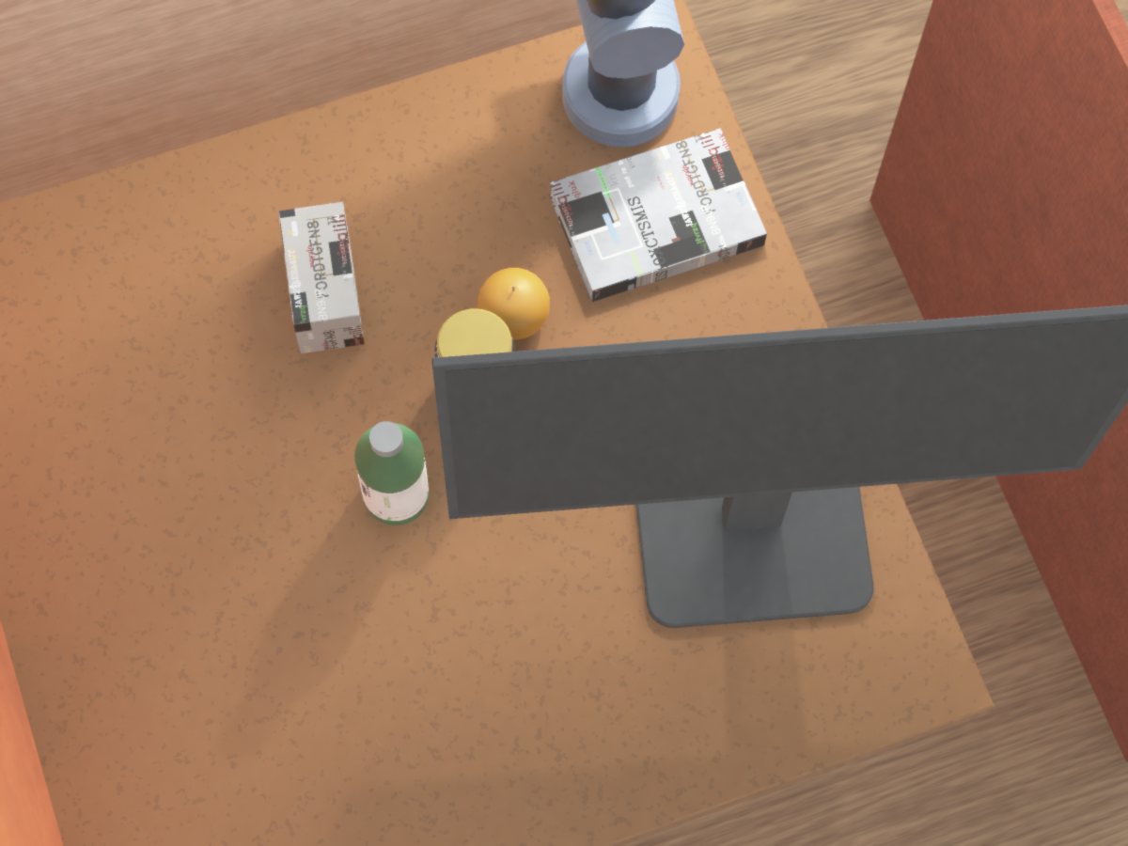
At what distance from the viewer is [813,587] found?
6.884 ft

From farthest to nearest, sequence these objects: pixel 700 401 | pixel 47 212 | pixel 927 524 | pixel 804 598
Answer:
pixel 927 524 → pixel 47 212 → pixel 804 598 → pixel 700 401

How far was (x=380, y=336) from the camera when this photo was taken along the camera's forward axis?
7.209 feet

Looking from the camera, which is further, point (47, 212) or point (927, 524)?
point (927, 524)

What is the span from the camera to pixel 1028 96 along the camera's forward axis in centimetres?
240.2

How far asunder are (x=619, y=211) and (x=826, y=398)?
51.0 cm

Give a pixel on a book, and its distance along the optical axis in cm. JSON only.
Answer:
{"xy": [657, 214], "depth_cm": 222.1}

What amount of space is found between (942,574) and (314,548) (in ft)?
3.50

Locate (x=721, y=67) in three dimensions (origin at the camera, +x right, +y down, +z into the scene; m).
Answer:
(0.227, -0.514, 3.150)

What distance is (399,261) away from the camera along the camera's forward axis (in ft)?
7.31

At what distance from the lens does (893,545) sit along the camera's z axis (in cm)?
212.5

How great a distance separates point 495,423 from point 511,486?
15.6 centimetres

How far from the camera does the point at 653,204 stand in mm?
2225

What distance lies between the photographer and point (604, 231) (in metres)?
2.21

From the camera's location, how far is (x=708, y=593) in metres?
2.10

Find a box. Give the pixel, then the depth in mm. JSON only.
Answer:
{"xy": [321, 277], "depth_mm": 2139}

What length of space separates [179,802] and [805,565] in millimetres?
633

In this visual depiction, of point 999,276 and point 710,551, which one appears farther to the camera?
point 999,276

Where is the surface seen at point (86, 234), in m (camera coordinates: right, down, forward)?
(-0.488, -0.193, 2.234)
